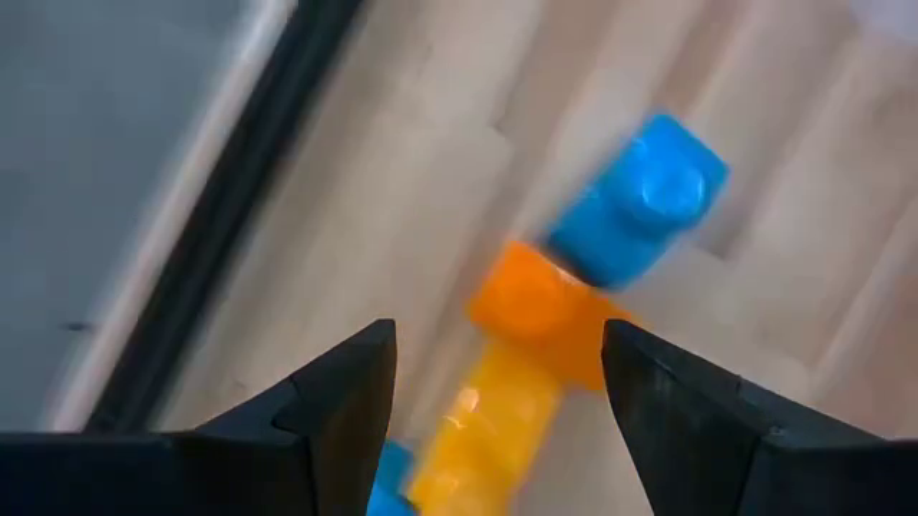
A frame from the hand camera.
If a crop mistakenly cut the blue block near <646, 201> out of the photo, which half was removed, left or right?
right
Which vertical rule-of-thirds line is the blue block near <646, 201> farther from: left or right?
left
